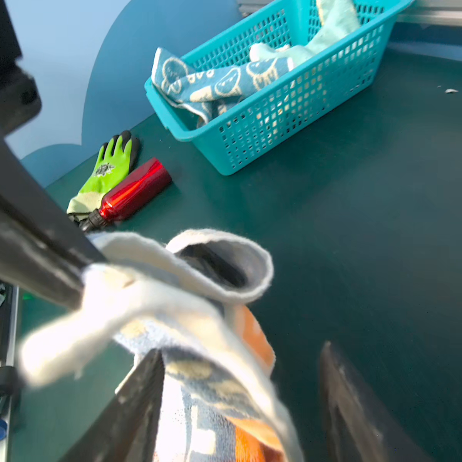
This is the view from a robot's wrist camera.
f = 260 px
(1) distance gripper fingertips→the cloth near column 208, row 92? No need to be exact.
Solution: approx. 0.42 metres
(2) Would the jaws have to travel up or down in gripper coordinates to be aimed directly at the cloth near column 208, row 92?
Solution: up
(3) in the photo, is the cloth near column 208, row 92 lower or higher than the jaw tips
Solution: higher
